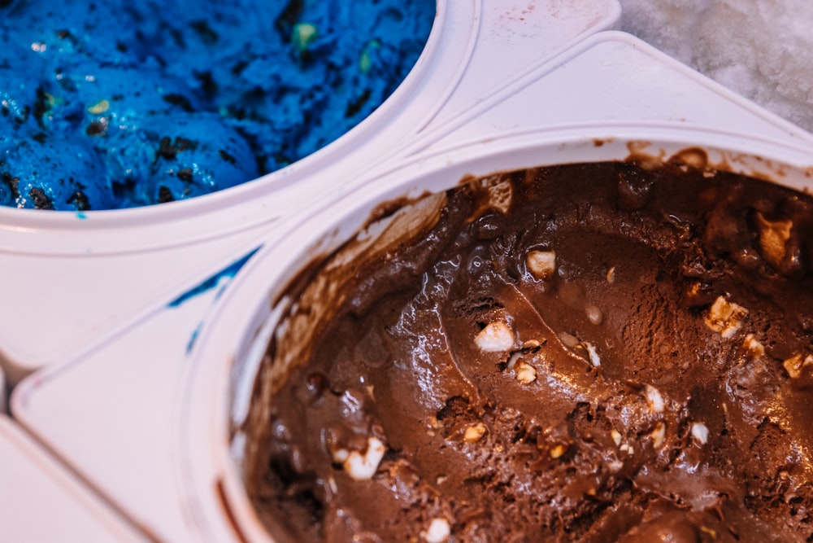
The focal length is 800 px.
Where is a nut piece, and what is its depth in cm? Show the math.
Position in the image: (773, 238)
Endpoints: (772, 221), (776, 268)
Size in the image = √((776 - 772)² + (268 - 221)²) = 47 px
Physical size ≈ 1.6 cm
Depth = focal length × physical size / size in the image = 800 × 1.6 / 47 = 27.2 cm
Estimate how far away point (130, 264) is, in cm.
25.5
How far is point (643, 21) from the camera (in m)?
0.353
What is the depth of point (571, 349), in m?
0.282
